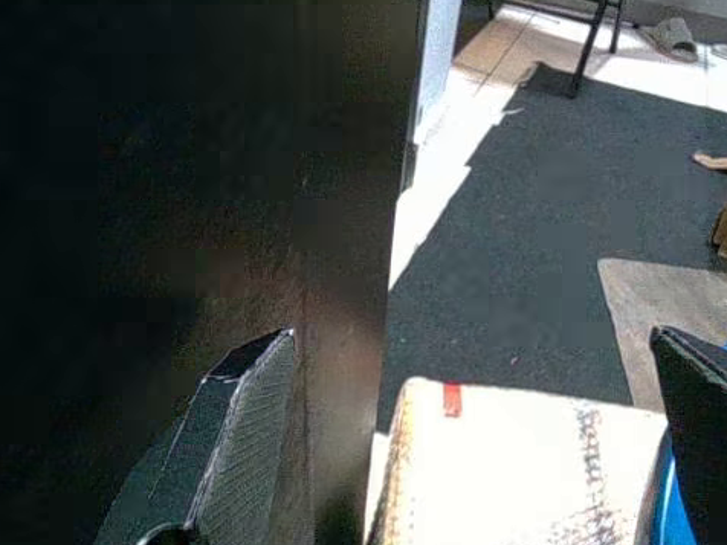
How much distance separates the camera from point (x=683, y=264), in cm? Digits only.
100.3
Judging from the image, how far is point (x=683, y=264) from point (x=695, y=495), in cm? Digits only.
103.1
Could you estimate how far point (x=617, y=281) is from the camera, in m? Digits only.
0.959
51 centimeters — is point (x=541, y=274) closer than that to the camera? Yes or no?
No.
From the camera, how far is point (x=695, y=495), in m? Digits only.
0.090
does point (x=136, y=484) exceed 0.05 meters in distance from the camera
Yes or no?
Yes.
